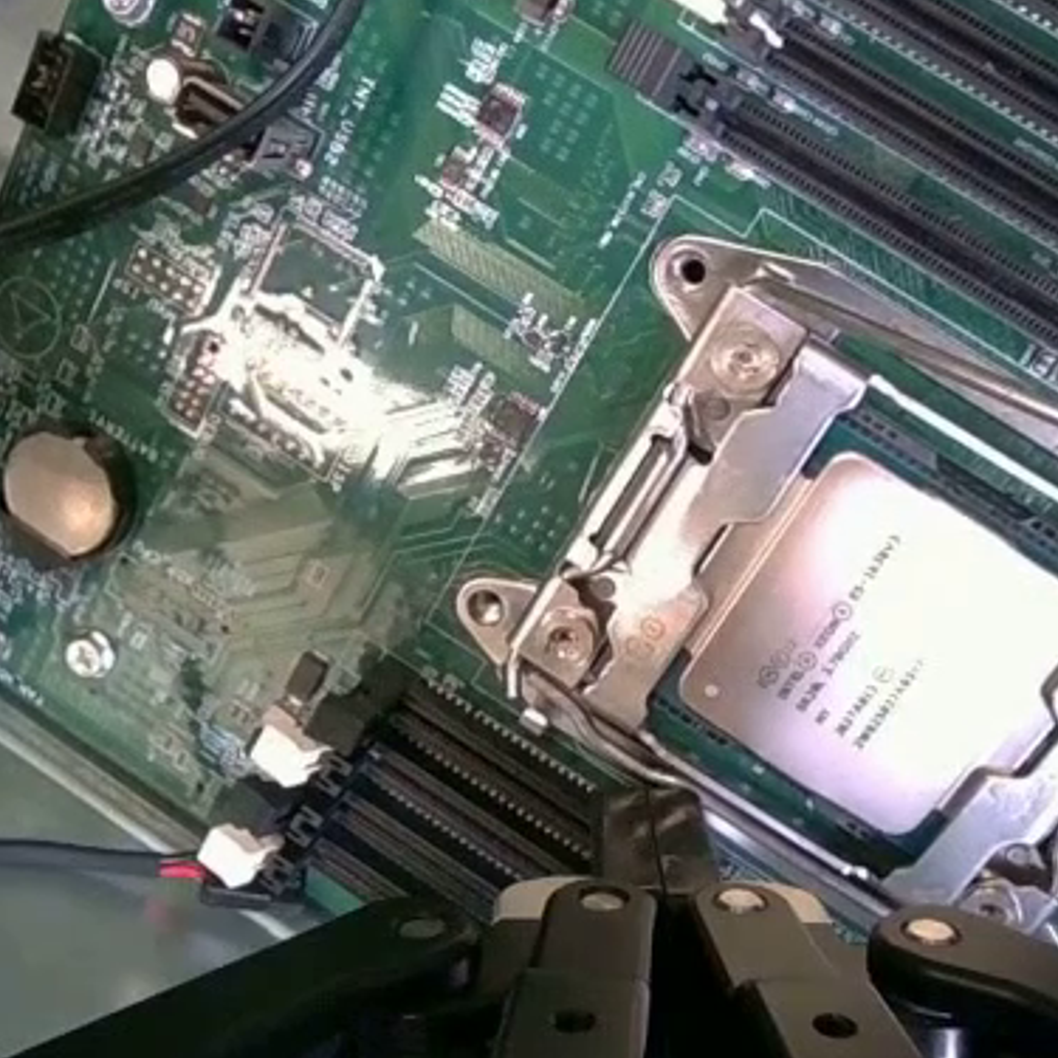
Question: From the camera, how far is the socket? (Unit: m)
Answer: 0.152m

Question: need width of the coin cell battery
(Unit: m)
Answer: 0.021m

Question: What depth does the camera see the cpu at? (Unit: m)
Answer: 0.144m

